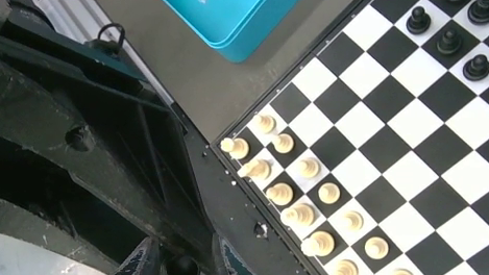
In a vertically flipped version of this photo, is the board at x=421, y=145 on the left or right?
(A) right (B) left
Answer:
A
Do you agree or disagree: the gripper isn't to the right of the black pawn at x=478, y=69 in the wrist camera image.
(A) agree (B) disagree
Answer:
A
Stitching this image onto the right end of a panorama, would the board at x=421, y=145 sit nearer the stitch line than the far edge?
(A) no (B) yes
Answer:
A
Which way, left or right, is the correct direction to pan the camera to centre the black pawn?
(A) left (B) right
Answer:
B
